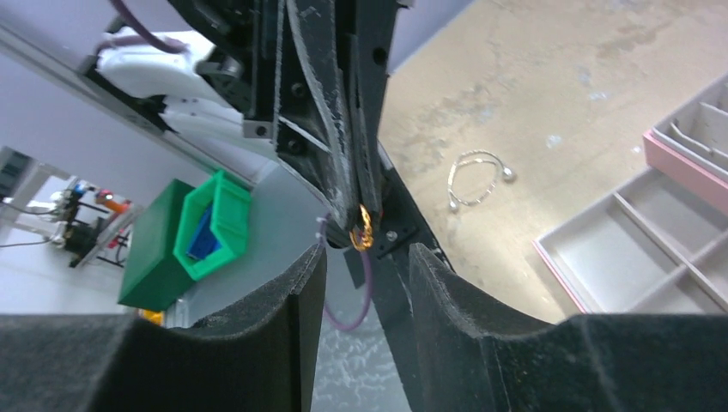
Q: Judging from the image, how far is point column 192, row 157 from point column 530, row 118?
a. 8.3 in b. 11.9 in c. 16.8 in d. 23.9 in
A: d.
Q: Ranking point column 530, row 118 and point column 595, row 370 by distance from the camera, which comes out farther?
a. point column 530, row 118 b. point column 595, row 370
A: a.
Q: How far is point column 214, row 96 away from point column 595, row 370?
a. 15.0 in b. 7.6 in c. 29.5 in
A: a.
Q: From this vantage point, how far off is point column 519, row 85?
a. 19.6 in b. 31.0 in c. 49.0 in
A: a.
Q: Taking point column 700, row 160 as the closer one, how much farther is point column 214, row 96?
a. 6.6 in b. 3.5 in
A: b.
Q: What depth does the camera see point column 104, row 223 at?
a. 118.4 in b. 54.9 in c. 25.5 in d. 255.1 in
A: b.
